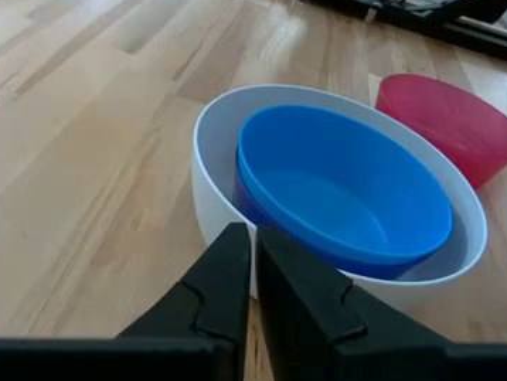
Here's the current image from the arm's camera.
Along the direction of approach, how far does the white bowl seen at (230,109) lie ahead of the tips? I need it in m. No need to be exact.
0.18 metres
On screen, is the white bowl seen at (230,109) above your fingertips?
yes
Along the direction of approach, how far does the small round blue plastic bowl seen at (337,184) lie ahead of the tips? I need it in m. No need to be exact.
0.19 metres
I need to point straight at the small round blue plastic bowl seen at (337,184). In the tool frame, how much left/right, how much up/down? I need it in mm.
72 millimetres to the right and 56 millimetres down
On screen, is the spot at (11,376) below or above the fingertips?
below
